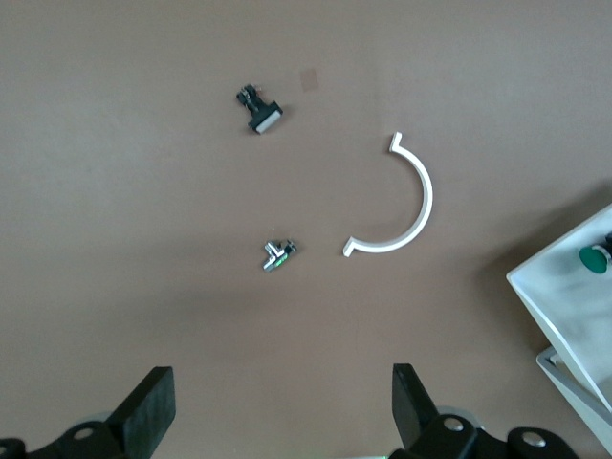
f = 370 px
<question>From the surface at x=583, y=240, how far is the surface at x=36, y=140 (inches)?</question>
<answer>Roughly 31.2 inches</answer>
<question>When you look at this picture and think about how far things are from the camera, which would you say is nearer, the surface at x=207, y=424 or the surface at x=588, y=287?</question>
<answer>The surface at x=588, y=287</answer>
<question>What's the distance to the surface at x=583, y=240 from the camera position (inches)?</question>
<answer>Roughly 19.0 inches</answer>
